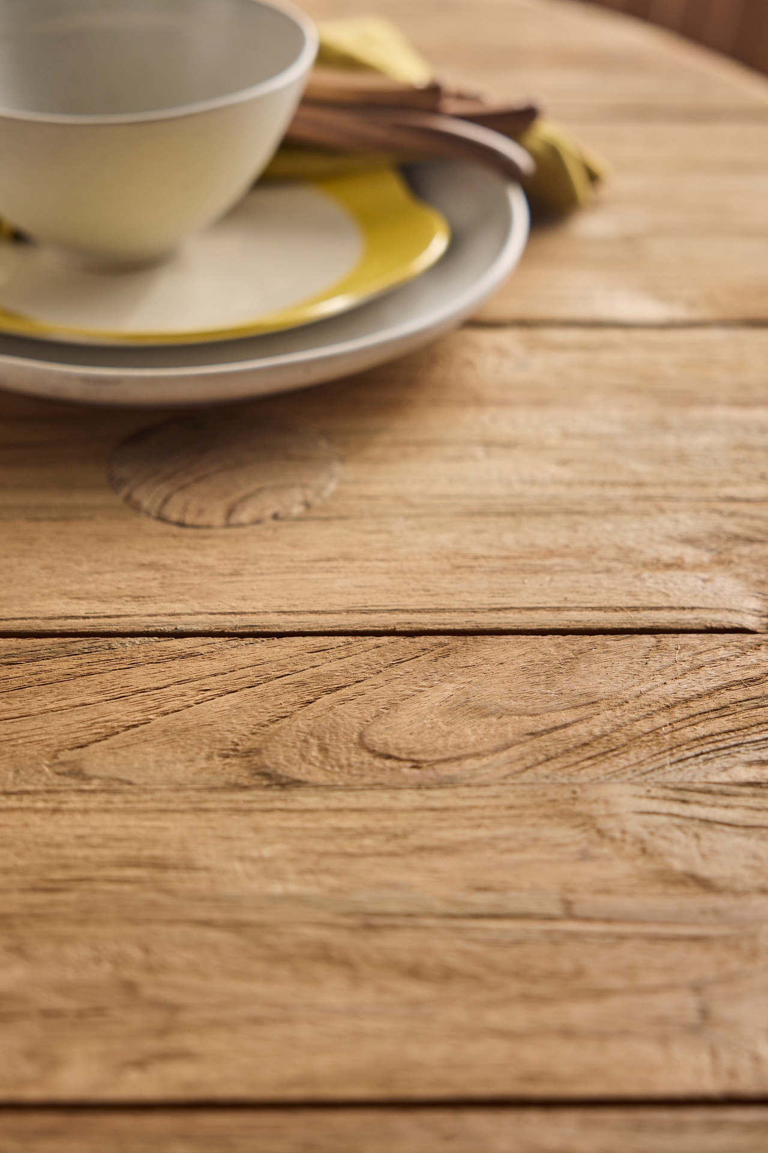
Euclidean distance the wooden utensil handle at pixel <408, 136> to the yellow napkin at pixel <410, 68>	8.3 cm
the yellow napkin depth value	64.5 cm
